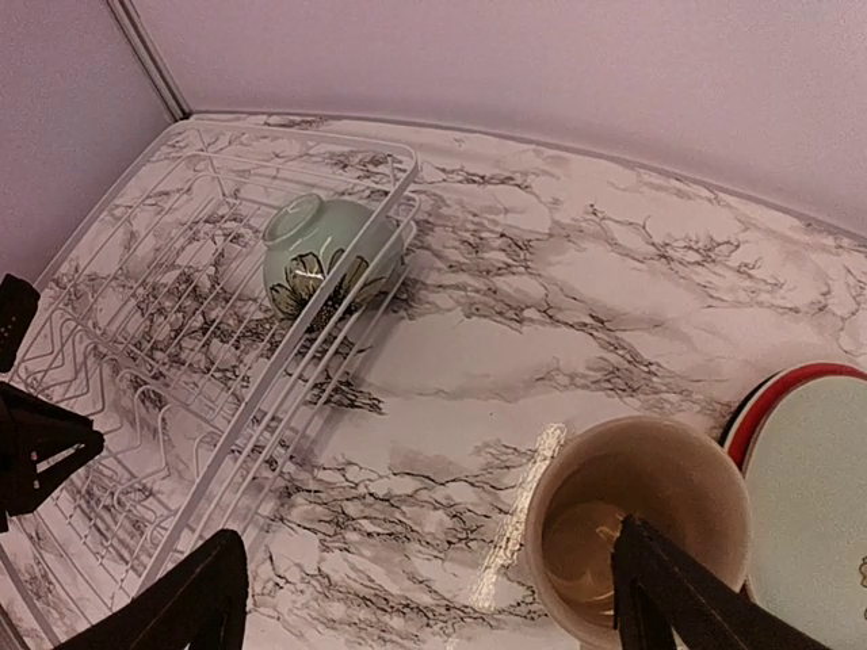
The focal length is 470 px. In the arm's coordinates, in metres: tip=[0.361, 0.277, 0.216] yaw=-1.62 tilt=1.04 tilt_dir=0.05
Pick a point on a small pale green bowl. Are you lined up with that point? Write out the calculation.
Small pale green bowl: at (308, 236)
Going straight down, the gripper lands at: (479, 577)
Gap right in the image ≈ -0.097 m
Gap up in the image ≈ 0.213 m
Image right, in the arm's axes = (cos(yaw), sin(yaw)) = (cos(-1.62), sin(-1.62)) = (-0.049, -0.999)
Image up, in the arm's axes = (-sin(yaw), cos(yaw)) = (0.999, -0.049)
Move = gap right × image right + gap up × image up = -0.097 × (-0.049, -0.999) + 0.213 × (0.999, -0.049) = (0.218, 0.086) m
New position = tip + move = (0.361, 0.277) + (0.218, 0.086) = (0.579, 0.363) m
Distance to move = √(0.218² + 0.086²) = 0.234 m
Lined up (within 0.02 m)? 0.234 ≥ 0.02, so no
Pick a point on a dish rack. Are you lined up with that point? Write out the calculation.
Dish rack: at (160, 341)
Going straight down, the gripper lands at: (479, 577)
Gap right in the image ≈ -0.298 m
Gap up in the image ≈ 0.206 m
Image right, in the arm's axes = (cos(yaw), sin(yaw)) = (cos(-1.62), sin(-1.62)) = (-0.049, -0.999)
Image up, in the arm's axes = (-sin(yaw), cos(yaw)) = (0.999, -0.049)
Move = gap right × image right + gap up × image up = -0.298 × (-0.049, -0.999) + 0.206 × (0.999, -0.049) = (0.220, 0.288) m
New position = tip + move = (0.361, 0.277) + (0.220, 0.288) = (0.581, 0.565) m
Distance to move = √(0.220² + 0.288²) = 0.362 m
Lined up (within 0.02 m)? 0.362 ≥ 0.02, so no
